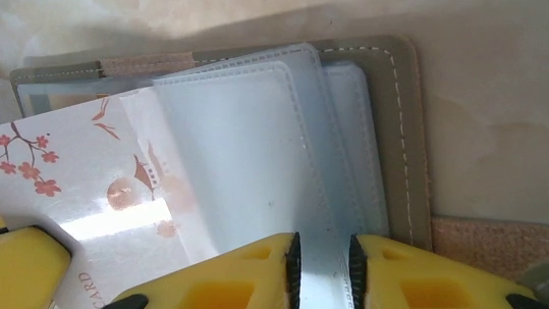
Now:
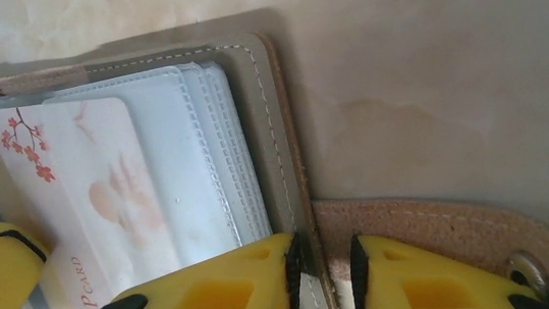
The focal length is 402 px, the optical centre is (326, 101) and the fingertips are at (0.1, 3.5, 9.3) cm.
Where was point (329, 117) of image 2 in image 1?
[475, 136]
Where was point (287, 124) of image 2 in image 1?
[420, 135]
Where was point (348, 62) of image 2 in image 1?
[510, 81]
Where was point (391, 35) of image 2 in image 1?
out of view
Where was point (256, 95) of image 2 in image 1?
[390, 101]
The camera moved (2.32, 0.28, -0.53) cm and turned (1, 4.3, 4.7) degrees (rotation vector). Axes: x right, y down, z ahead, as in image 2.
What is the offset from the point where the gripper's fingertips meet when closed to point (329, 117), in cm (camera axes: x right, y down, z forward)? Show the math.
Match in image 1: (475, 136)
Lens distortion: small
Corrected for the turn = (475, 136) rotated by (-1, -4.3, -4.7) degrees = (444, 131)
Parallax in x = 444 - 329 = 115 px
Pixels from centre = 444 - 326 = 118 px
Depth = (focal length * move right - pixels from centre * move ahead) / parallax = (402 * 2.32 - 118 * (-0.53)) / 115 = (932.64 - (-62.54)) / 115 = 995.18 / 115 = 8.7 cm
Right of the camera = (x - centre x) * depth / focal length = (329 - 326) * 8.7 / 402 = 0.1 cm
Down from the camera = (y - centre y) * depth / focal length = (117 - 101) * 8.7 / 402 = 0.3 cm
From the fingertips = (right, down, depth) - fingertips = (0.1, 0.3, 8.7) - (0.1, 3.5, 9.3) = (0.0, -3.2, -0.6) cm
Is that point where the fingertips would close? no
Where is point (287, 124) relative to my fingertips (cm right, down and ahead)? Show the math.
Match in image 1: (420, 135)
Lens distortion: small
Corrected for the turn = (420, 135) rotated by (-1, -4.3, -4.7) degrees = (392, 135)
Parallax in x = 392 - 287 = 105 px
Pixels from centre = 392 - 326 = 66 px
Depth = (focal length * move right - pixels from centre * move ahead) / parallax = (402 * 2.32 - 66 * (-0.53)) / 105 = (932.64 - (-34.98)) / 105 = 967.62 / 105 = 9.2 cm
Right of the camera = (x - centre x) * depth / focal length = (287 - 326) * 9.2 / 402 = -0.9 cm
Down from the camera = (y - centre y) * depth / focal length = (124 - 101) * 9.2 / 402 = 0.5 cm
From the fingertips = (right, down, depth) - fingertips = (-0.9, 0.5, 9.2) - (0.1, 3.5, 9.3) = (-1.0, -3.0, -0.1) cm
Is that point where the fingertips would close? no
